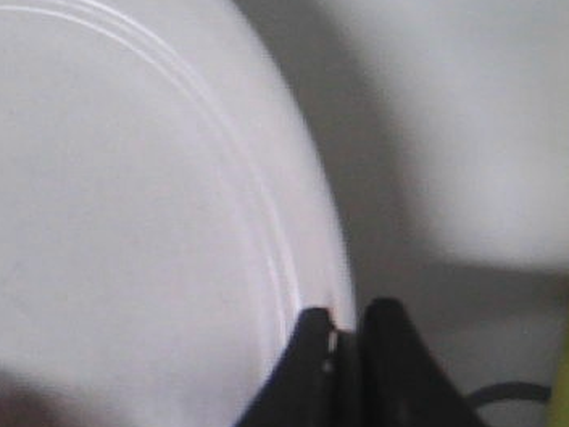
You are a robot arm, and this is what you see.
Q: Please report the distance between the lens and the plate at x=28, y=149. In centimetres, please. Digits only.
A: 16.5
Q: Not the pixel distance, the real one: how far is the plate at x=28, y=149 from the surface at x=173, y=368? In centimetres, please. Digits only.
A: 5.4
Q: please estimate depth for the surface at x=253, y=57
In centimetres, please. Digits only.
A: 14.5
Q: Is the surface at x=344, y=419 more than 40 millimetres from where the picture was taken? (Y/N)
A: Y.
